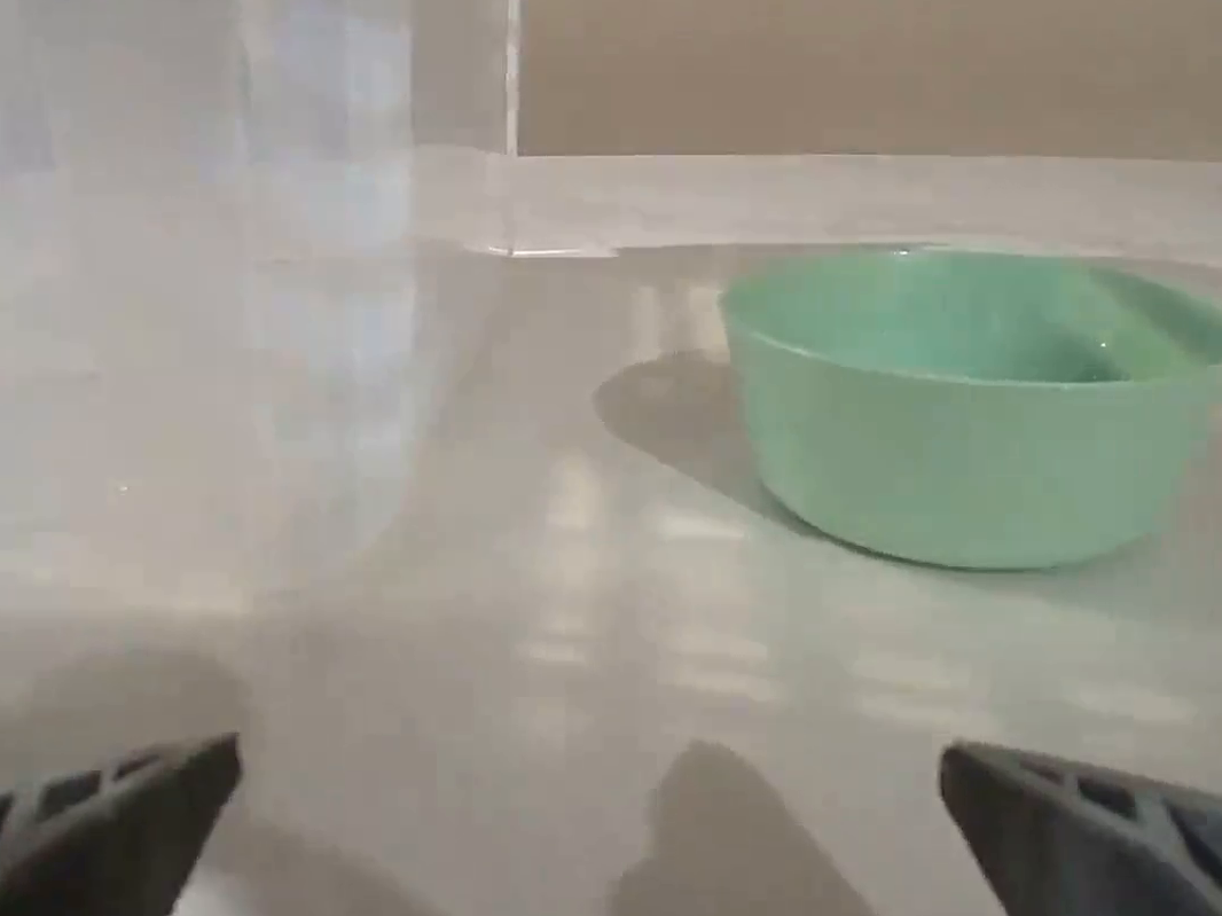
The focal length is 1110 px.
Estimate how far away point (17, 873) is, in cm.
7.7
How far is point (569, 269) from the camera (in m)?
0.517
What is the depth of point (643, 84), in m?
1.138
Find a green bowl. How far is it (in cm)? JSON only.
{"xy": [978, 416], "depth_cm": 20.7}
